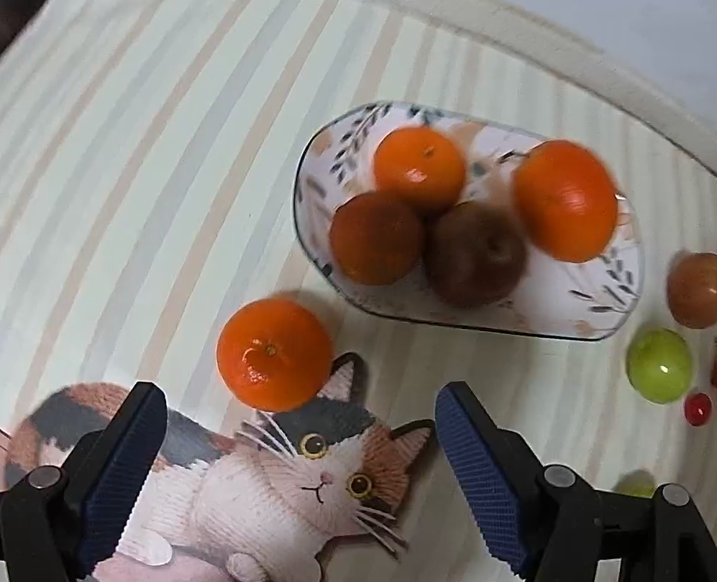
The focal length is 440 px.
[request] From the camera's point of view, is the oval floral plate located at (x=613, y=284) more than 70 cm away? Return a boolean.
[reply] False
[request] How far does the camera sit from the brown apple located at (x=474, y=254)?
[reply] 24.4 cm
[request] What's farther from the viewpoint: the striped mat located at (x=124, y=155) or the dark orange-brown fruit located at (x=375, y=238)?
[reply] The striped mat
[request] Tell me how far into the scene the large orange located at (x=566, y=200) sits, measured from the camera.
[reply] 25.6 cm
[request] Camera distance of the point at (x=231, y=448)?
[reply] 25.3 cm
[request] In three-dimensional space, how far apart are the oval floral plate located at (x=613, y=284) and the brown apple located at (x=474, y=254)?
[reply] 15.4 cm
